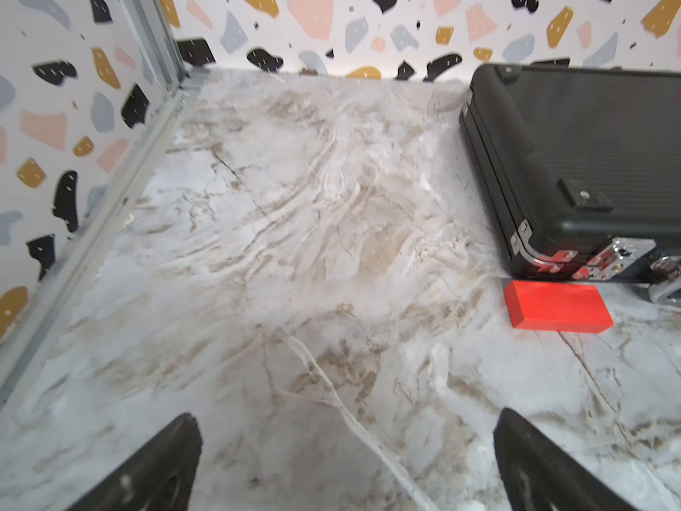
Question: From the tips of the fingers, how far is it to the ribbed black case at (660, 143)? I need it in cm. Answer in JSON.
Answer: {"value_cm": 30.4}

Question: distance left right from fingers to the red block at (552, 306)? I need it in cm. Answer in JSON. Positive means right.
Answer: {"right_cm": 14.0}

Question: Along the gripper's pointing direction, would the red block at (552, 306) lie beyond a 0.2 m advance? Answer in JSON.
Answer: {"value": false}

